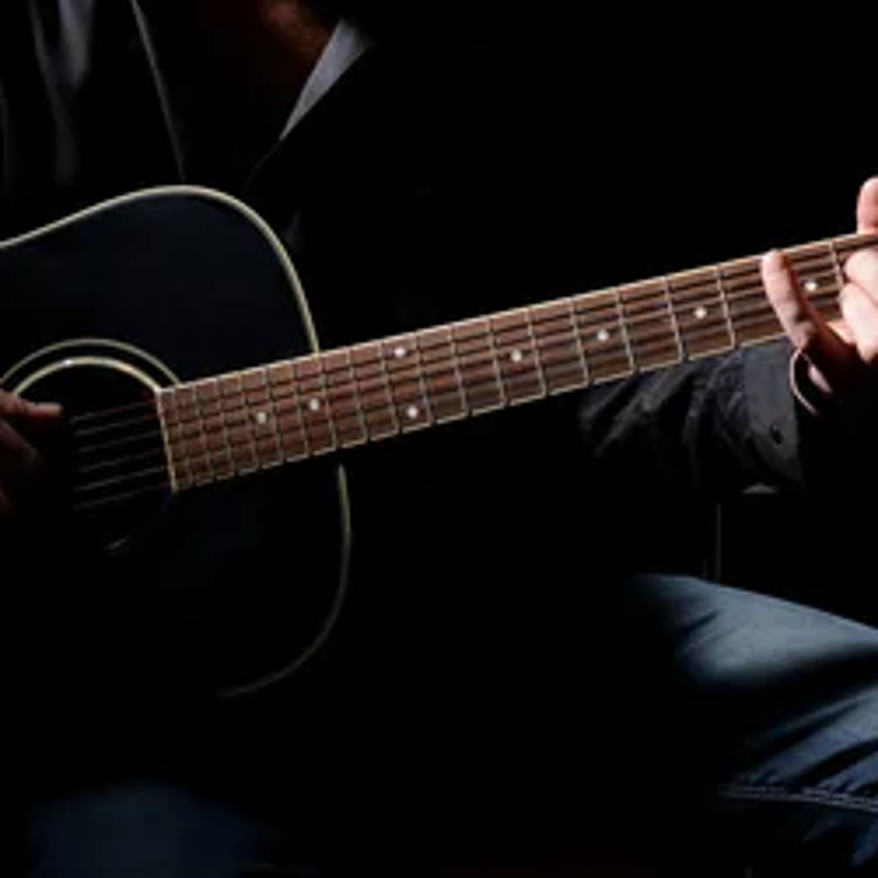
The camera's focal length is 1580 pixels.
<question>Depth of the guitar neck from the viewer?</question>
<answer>Around 32.7 inches.</answer>
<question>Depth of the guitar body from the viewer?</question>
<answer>Around 35.2 inches.</answer>
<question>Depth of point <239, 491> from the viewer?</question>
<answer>Around 34.5 inches.</answer>
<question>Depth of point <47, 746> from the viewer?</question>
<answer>Around 35.1 inches.</answer>
